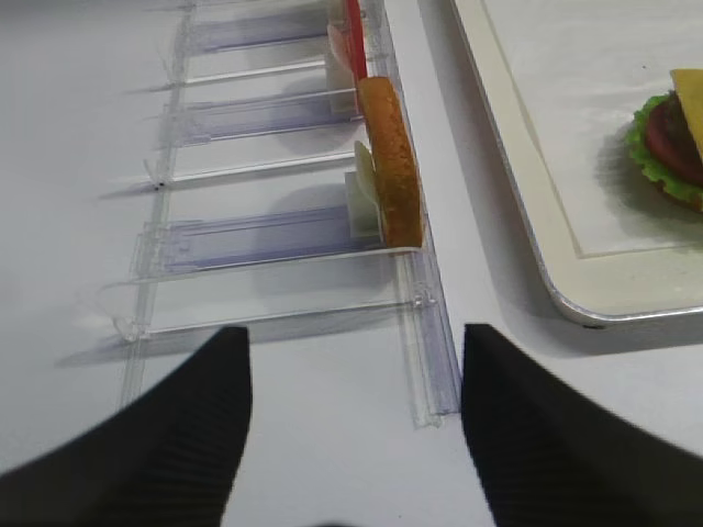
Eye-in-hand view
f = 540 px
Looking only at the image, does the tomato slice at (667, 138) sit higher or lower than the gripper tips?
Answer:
higher
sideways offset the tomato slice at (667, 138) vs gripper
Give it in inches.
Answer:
7.3 right
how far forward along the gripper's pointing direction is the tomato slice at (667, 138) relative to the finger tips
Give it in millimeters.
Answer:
213
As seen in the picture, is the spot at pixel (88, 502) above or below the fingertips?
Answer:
below
